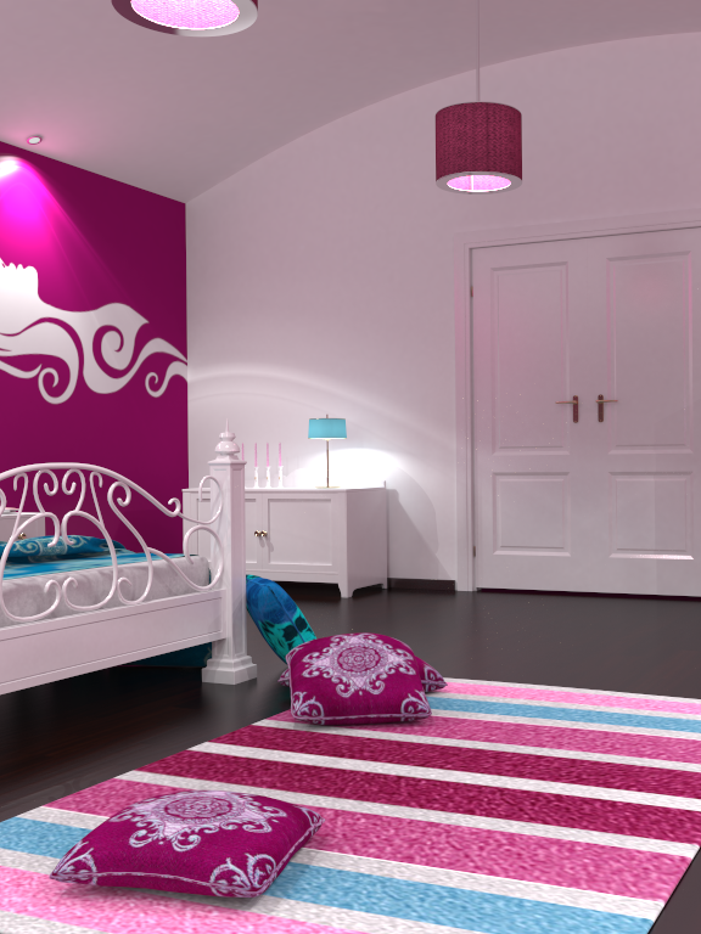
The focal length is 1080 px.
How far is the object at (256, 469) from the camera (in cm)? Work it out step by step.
Edge pixels: (268, 442), (268, 489)
Physical span ≈ 28.3 cm
Span in the image = 489 - 442 = 47 px
Depth = focal length × physical span / span in the image = 1080 × 28.3 / 47 = 650.3 cm
